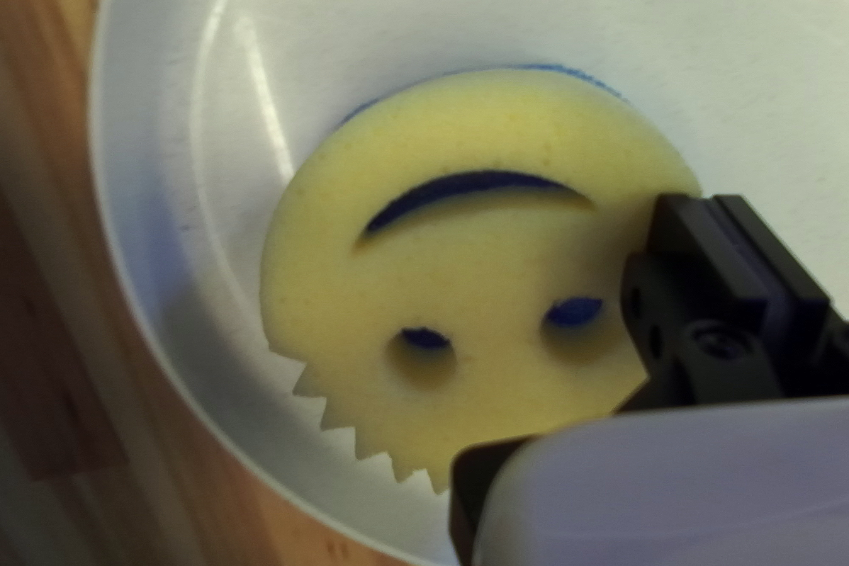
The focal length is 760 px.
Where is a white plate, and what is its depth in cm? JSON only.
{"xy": [764, 0], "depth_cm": 17.8}
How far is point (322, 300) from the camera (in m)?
0.168
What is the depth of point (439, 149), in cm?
15.3
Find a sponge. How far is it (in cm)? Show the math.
Position in the image: (482, 282)
Edge pixels: (283, 355), (689, 168)
Apparent size = √((689 - 283)² + (355 - 168)²) = 447 px
Physical size ≈ 9.7 cm
Depth = focal length · physical size / apparent size = 760 · 9.7 / 447 = 16.5 cm
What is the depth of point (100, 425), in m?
0.237
